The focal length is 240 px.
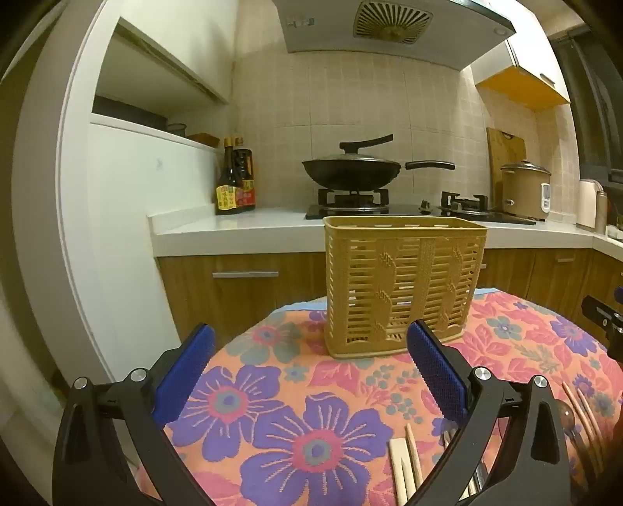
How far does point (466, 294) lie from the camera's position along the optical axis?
0.242m

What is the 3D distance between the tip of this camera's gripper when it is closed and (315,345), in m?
0.156

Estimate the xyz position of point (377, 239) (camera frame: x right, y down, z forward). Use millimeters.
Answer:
(59, -16, 207)

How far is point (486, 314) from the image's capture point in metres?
0.297

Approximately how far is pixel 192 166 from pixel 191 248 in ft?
1.094

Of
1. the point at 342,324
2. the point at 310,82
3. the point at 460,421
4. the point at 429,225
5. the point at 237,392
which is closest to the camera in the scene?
the point at 460,421

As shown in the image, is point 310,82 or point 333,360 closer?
point 333,360

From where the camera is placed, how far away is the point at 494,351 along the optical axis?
21.7 centimetres

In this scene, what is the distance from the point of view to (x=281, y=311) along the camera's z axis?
34.4cm

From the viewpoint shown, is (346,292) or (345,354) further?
(345,354)

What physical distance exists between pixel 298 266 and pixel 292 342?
209mm

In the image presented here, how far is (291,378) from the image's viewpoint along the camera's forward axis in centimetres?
21.9

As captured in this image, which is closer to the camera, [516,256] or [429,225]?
[429,225]

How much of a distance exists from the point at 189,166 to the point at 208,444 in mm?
699

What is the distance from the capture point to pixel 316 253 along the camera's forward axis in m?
0.456

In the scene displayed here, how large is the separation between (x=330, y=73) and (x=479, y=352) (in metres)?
1.138

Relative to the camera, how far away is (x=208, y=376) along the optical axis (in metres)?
0.214

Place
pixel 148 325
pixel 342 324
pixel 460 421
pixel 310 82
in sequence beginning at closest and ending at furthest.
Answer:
1. pixel 460 421
2. pixel 342 324
3. pixel 148 325
4. pixel 310 82

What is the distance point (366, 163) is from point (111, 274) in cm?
64.6

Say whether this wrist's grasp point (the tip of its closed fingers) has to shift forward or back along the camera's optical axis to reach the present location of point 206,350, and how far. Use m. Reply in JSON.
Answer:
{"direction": "back", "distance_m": 0.042}

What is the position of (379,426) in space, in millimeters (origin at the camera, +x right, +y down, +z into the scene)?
(56, 140, 158)

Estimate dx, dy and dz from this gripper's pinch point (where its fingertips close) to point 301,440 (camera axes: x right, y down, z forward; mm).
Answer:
(-8, 110, 20)

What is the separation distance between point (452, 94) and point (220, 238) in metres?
1.234

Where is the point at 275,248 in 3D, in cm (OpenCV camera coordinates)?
(-6.9, -1.9, 45.2)

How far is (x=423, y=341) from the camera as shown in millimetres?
86

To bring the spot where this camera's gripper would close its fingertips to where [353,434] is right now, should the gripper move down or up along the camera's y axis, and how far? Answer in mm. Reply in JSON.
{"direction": "down", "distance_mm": 108}

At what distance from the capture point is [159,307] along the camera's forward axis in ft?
1.556
